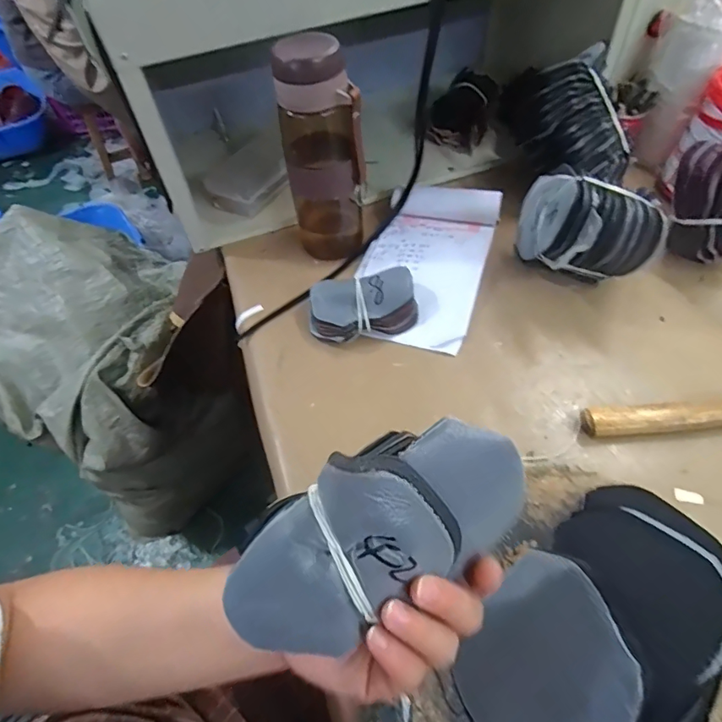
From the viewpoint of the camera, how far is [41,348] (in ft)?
2.842

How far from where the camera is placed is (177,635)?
270 mm

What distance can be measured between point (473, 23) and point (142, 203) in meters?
1.351

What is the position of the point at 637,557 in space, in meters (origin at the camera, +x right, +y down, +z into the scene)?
(0.176, 0.126, 0.302)

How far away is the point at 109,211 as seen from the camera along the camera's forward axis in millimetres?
1568

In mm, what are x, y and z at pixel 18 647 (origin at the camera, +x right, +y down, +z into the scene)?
(-206, 172, 284)

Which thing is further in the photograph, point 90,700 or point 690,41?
point 690,41

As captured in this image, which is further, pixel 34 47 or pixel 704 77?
pixel 34 47

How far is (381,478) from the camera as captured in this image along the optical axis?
0.666ft

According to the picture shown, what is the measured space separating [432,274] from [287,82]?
0.237 m

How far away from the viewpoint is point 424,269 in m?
0.536

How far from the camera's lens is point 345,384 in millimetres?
483

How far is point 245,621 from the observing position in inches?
8.57

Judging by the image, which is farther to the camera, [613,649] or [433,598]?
[613,649]

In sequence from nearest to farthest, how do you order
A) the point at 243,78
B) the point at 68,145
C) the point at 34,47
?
the point at 243,78
the point at 34,47
the point at 68,145

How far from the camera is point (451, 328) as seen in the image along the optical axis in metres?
0.492

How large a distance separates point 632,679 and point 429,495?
156mm

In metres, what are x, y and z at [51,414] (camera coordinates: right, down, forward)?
(-0.512, 0.089, 0.781)

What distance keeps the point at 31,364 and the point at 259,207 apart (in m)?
0.564

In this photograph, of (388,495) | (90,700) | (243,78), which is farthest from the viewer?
(243,78)

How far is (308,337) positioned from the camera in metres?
0.499

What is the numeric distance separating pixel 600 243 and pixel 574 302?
82mm

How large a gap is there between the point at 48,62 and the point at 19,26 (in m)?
0.102
